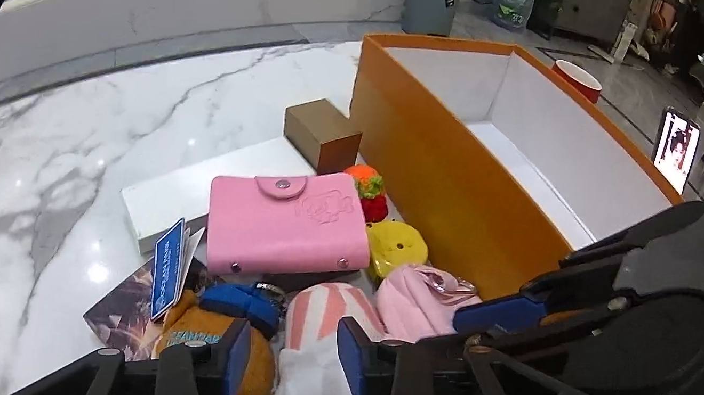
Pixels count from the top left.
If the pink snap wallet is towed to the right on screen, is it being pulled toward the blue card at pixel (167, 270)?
no
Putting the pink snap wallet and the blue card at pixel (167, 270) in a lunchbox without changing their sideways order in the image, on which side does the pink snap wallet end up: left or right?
right
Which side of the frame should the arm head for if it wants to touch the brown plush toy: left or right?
left
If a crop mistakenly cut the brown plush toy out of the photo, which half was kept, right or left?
right
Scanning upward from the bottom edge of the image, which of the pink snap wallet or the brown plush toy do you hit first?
the brown plush toy
